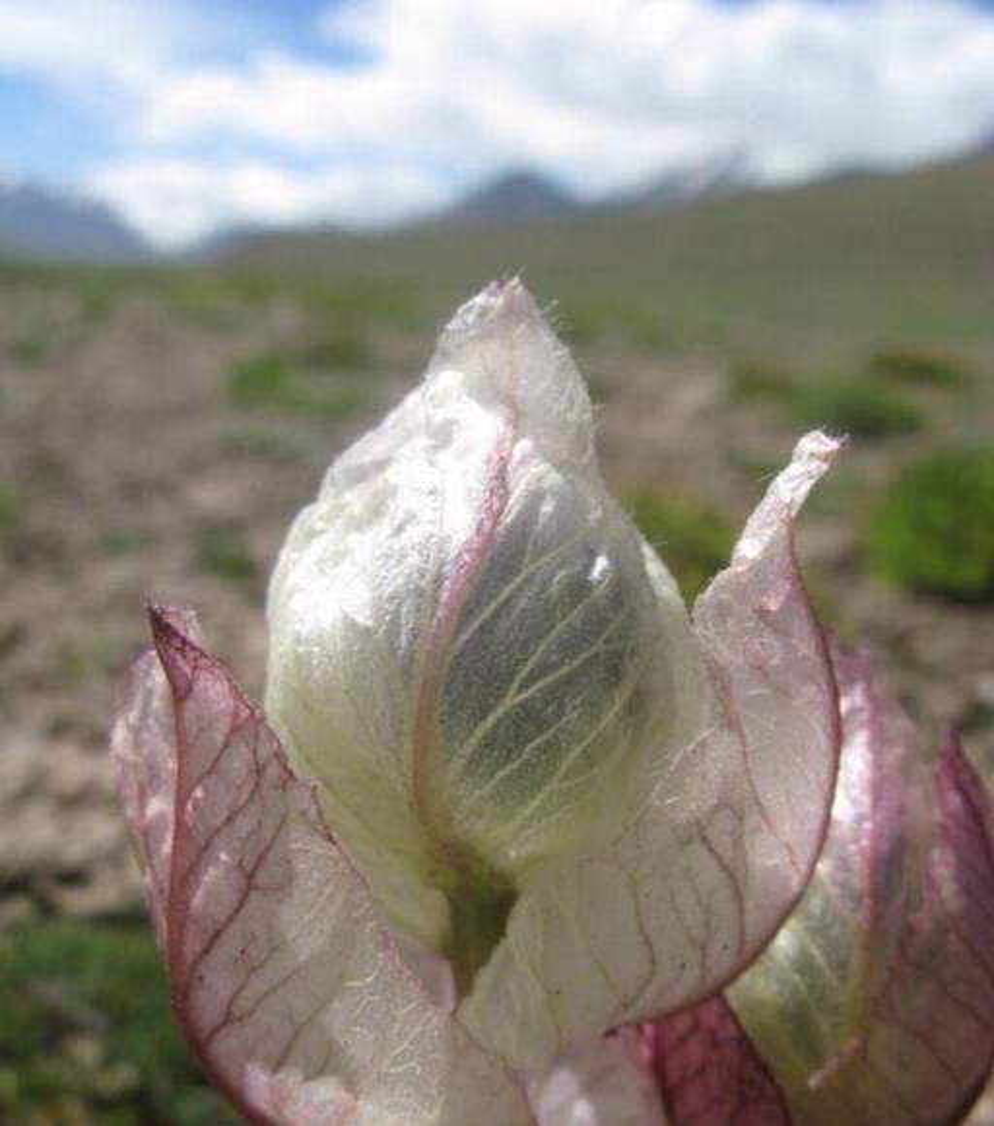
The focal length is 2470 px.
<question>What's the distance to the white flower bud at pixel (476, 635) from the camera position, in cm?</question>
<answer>9 cm.</answer>
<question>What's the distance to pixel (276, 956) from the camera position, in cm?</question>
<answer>9 cm.</answer>
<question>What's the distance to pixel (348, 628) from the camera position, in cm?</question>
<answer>9 cm.</answer>
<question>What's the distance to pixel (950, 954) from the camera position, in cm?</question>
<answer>9 cm.</answer>
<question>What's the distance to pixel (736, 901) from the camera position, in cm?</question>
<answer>9 cm.</answer>
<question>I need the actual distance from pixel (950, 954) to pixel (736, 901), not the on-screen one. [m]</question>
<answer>0.01 m.</answer>
